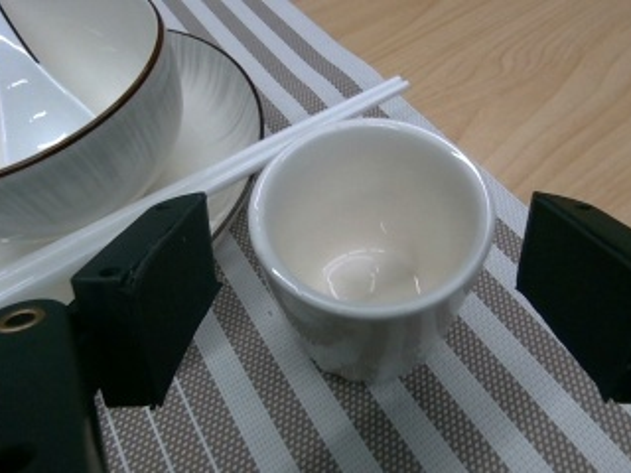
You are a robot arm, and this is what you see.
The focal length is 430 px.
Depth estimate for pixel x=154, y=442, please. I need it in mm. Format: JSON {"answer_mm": 154}
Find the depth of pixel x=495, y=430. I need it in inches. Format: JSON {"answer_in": 5.6}
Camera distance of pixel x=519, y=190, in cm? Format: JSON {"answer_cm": 19.6}
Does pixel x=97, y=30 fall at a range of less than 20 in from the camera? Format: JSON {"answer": true}
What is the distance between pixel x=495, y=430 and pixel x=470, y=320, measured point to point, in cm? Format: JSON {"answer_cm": 4.0}
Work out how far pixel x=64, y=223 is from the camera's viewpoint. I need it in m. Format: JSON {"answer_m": 0.148}
